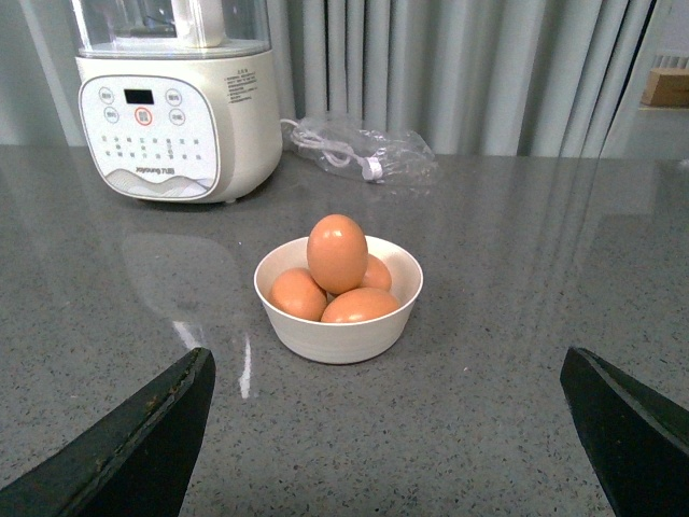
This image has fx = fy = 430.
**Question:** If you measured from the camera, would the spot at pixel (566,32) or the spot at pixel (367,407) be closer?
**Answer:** spot at pixel (367,407)

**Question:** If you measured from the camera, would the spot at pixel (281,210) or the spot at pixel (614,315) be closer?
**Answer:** spot at pixel (614,315)

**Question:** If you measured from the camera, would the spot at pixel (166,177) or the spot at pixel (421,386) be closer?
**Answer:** spot at pixel (421,386)

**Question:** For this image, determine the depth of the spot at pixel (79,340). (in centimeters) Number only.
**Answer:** 31.3

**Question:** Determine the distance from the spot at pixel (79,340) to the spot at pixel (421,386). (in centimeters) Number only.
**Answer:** 24.8

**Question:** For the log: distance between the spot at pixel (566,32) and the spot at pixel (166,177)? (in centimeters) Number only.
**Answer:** 58.6

